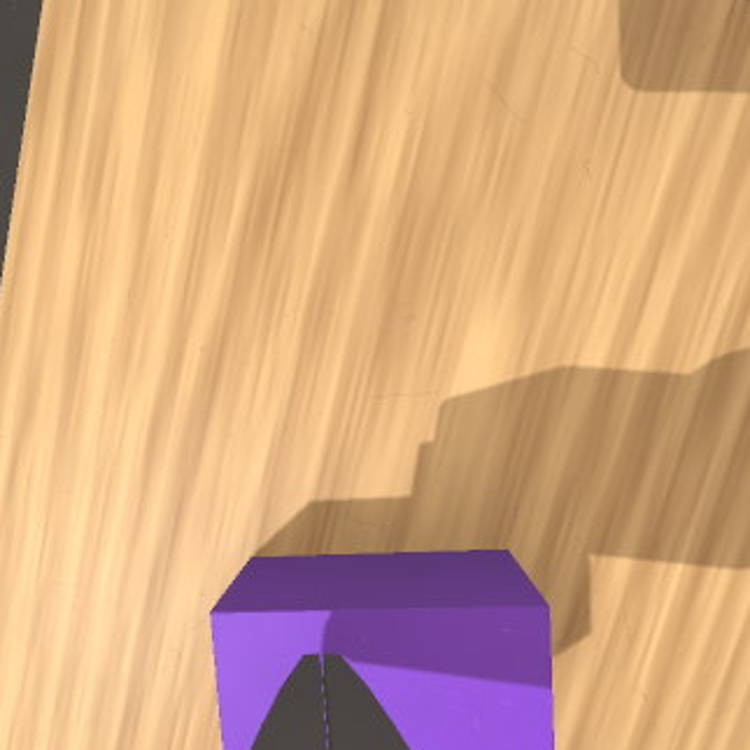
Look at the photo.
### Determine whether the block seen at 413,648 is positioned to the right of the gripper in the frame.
yes

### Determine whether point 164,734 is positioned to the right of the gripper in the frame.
no

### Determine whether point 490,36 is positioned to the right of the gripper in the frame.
yes

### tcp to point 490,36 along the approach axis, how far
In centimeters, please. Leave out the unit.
8.7

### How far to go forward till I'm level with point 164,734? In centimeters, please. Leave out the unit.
4.9

